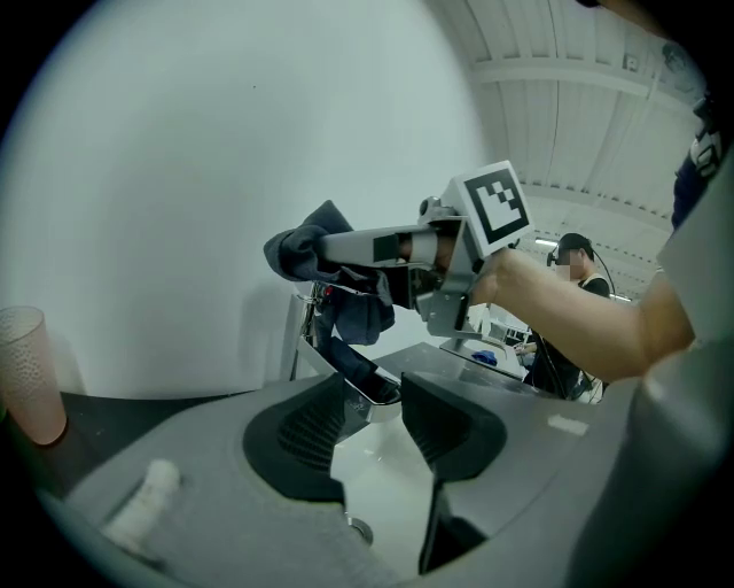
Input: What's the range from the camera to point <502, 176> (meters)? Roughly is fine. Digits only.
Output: 0.10
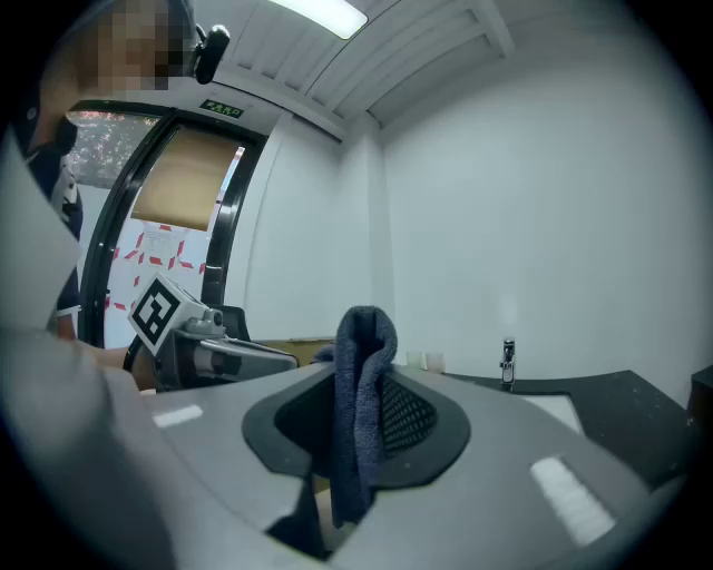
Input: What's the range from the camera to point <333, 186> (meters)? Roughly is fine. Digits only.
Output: 1.14
